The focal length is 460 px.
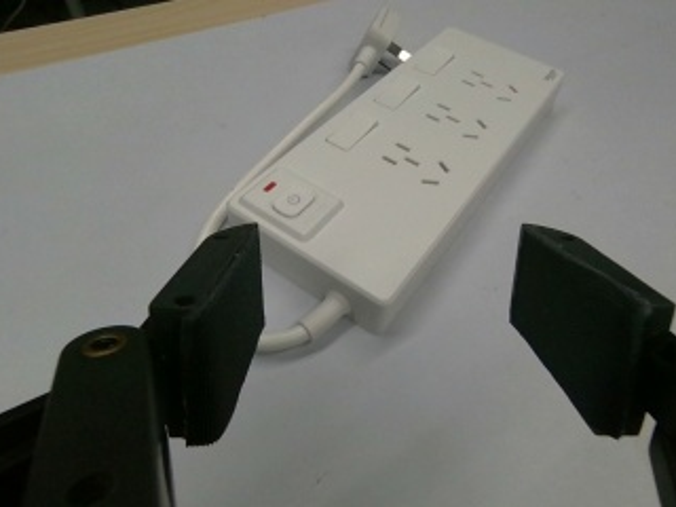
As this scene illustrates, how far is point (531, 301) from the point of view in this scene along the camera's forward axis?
10.0cm

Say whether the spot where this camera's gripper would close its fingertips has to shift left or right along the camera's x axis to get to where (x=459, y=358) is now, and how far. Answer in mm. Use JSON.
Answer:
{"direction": "right", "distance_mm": 36}

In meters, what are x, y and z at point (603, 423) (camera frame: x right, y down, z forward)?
(0.048, 0.031, 0.080)

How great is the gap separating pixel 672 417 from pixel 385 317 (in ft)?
0.401

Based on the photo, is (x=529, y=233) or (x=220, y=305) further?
(x=529, y=233)

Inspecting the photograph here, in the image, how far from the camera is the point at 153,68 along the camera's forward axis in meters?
0.307

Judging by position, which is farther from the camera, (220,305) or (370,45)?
(370,45)

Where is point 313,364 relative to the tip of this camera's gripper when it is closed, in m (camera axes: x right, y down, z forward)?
(-0.025, 0.037, 0.074)

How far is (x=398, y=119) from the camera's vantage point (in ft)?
0.793

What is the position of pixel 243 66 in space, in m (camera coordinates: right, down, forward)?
(-0.063, -0.126, 0.313)

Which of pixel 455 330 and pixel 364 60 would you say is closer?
pixel 455 330

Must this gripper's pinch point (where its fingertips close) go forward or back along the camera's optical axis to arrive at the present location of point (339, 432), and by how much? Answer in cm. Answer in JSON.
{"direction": "forward", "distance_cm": 5.8}

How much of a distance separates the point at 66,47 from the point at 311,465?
1.166 ft

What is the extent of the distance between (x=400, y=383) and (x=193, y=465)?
8.2 cm

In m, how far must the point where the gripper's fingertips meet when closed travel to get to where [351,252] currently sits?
0.078

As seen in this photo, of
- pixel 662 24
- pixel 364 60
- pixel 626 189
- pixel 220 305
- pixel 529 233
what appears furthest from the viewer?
pixel 662 24

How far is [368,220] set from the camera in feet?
0.654

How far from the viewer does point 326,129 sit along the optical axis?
23.6 cm

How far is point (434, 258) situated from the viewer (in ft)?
0.672

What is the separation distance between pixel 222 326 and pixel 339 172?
14.5 cm

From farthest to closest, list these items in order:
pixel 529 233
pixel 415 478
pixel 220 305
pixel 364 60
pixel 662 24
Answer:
pixel 662 24 → pixel 364 60 → pixel 415 478 → pixel 529 233 → pixel 220 305

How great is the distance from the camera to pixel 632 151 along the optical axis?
276mm

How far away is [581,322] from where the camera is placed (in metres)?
0.084

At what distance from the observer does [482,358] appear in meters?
0.190

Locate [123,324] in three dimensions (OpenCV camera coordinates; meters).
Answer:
(-0.090, 0.030, 0.196)

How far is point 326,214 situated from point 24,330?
13.3 centimetres

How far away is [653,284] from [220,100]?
263mm
